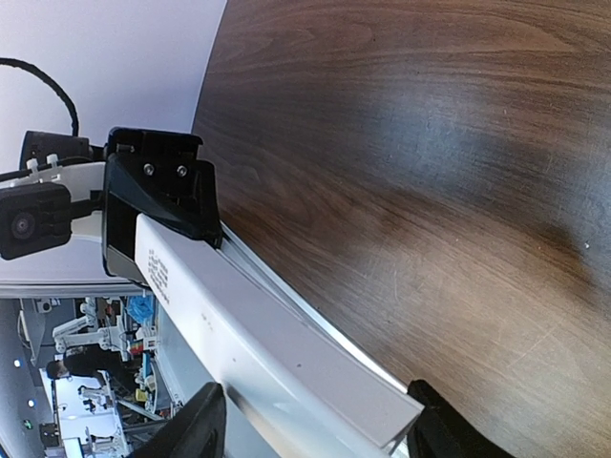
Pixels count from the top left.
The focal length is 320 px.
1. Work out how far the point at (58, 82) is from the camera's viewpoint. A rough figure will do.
around 18 inches
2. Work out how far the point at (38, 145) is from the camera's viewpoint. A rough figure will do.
around 7 inches
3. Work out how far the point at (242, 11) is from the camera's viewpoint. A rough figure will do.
around 19 inches
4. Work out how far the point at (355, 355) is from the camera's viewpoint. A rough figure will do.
around 11 inches
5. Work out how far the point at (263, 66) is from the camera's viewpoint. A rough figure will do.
around 16 inches
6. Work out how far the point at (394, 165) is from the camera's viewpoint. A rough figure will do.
around 10 inches
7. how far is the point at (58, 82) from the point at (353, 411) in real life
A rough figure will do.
around 28 inches
